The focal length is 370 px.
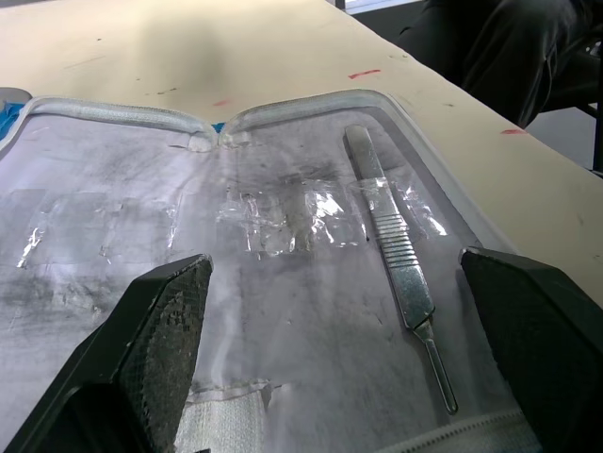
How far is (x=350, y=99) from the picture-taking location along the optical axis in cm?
16.8

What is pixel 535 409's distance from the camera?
6.8 cm

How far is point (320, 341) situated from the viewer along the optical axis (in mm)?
91

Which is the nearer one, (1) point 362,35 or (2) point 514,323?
(2) point 514,323

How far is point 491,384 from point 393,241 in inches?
1.72

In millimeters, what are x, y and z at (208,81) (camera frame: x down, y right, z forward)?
(-85, -55, 218)

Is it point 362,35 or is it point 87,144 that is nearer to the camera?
point 87,144

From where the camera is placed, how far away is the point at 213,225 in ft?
0.39

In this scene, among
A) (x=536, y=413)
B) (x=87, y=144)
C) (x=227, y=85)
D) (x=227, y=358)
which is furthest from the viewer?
(x=227, y=85)

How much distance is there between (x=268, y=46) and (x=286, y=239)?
0.19m

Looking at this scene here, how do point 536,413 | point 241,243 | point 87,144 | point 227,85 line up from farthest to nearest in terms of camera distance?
point 227,85 > point 87,144 > point 241,243 > point 536,413

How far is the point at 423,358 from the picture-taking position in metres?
0.09

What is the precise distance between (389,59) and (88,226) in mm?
185

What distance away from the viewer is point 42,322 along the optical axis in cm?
9.6

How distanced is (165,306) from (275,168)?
7.9 centimetres

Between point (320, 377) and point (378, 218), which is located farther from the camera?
point (378, 218)

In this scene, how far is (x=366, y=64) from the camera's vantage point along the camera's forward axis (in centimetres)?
21.5

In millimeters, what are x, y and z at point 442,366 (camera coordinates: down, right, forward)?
(32, 32, 83)

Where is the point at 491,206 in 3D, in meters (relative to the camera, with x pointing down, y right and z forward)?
(-0.006, 0.059, 0.114)

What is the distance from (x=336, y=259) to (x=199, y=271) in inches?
1.51

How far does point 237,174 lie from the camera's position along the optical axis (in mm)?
138

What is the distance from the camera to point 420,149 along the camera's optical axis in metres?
0.14
